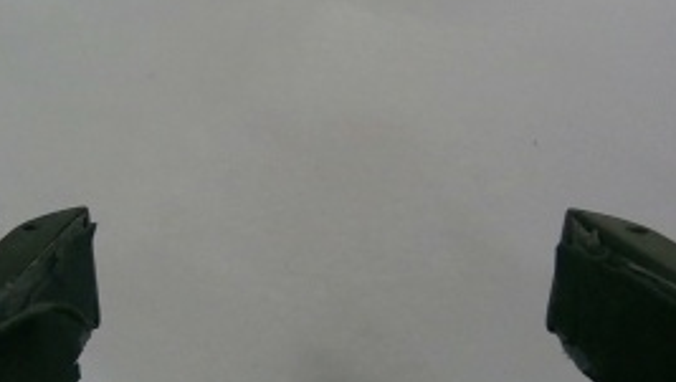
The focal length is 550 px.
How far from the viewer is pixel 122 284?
0.526ft

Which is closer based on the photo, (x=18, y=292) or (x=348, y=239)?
(x=18, y=292)

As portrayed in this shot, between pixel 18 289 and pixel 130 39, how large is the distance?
0.576 ft

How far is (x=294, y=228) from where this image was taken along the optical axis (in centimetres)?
17.6

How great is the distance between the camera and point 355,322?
16.0 cm

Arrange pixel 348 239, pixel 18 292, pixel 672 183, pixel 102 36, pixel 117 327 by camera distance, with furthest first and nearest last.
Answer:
pixel 102 36, pixel 672 183, pixel 348 239, pixel 117 327, pixel 18 292

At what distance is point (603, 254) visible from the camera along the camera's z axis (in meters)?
0.086

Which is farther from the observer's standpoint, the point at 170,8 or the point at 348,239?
the point at 170,8

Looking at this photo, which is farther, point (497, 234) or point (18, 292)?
point (497, 234)

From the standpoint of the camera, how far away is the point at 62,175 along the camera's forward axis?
7.09 inches

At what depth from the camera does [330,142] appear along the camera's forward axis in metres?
0.195

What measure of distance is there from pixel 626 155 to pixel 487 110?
48 millimetres

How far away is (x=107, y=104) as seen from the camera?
19.9cm

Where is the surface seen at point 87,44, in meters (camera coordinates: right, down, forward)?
(-0.102, -0.060, 0.216)

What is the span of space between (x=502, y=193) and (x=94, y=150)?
14.0cm

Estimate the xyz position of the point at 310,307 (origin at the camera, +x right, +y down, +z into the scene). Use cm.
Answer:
(-0.8, 3.4, 16.1)

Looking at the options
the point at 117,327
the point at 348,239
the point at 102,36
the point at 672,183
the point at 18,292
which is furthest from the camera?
the point at 102,36

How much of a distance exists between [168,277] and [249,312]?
2.8 centimetres

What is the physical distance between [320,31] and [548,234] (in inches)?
4.58

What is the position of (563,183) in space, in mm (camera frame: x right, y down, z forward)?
(74, -2, 192)

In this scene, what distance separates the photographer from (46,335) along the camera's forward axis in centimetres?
7.1

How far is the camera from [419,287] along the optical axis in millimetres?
167

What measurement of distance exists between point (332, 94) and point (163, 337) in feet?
0.351
